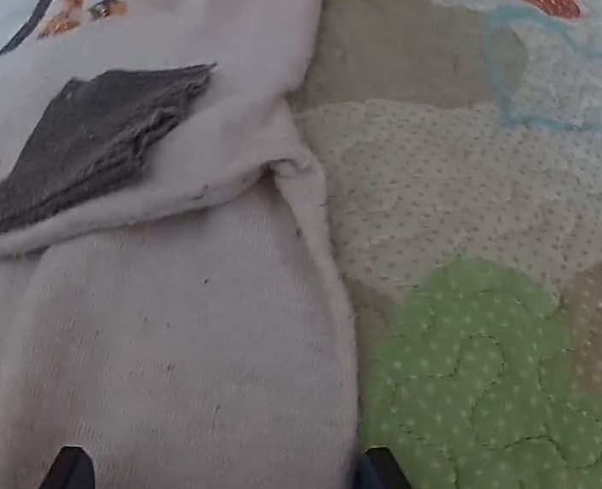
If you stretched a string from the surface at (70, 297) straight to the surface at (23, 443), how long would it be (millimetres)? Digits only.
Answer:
47
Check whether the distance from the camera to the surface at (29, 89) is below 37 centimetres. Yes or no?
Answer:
yes
